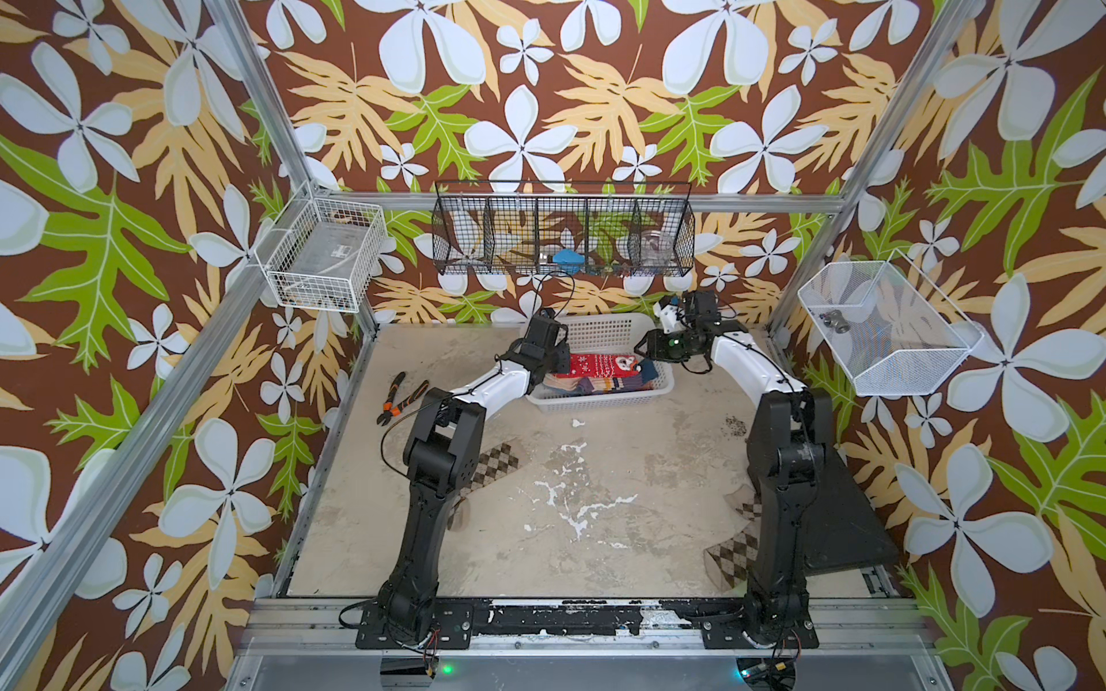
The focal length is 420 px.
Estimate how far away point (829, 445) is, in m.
0.589
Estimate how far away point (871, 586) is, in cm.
81.5
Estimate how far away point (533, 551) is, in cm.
84.4
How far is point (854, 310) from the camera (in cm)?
90.7
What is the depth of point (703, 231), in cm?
102.5
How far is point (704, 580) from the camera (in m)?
0.807
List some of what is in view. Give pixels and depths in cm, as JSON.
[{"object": "orange black cutting pliers", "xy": [423, 386], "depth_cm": 107.4}, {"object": "black metal base rail", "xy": [455, 626], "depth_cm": 75.1}]
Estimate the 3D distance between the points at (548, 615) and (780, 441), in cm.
51.3
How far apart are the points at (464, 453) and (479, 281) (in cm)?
66.9
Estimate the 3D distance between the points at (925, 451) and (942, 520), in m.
0.116
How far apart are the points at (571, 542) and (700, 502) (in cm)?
29.4
